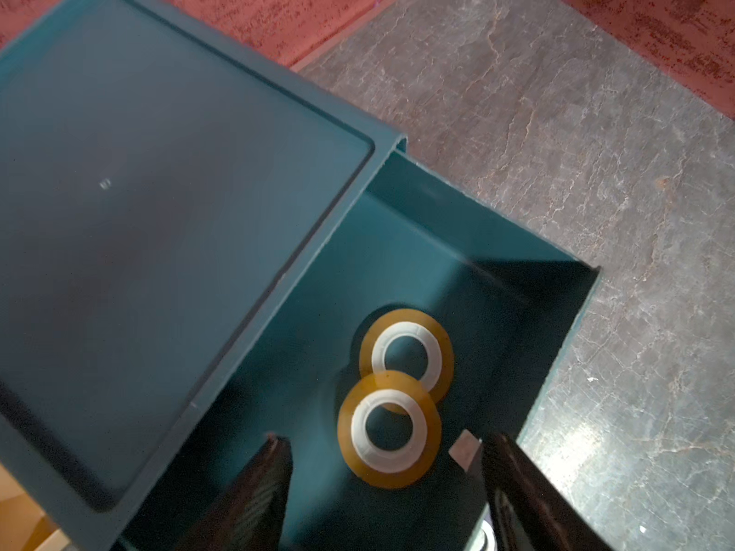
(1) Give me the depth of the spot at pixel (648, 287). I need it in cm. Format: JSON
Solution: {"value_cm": 32.7}
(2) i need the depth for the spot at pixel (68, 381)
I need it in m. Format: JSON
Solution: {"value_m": 0.123}
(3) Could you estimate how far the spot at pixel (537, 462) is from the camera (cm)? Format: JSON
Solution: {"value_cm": 29.3}
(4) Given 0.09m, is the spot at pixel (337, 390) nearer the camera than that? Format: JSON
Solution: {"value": false}
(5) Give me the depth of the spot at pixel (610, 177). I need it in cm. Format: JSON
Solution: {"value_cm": 36.6}
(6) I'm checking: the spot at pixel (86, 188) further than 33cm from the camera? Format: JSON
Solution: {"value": false}
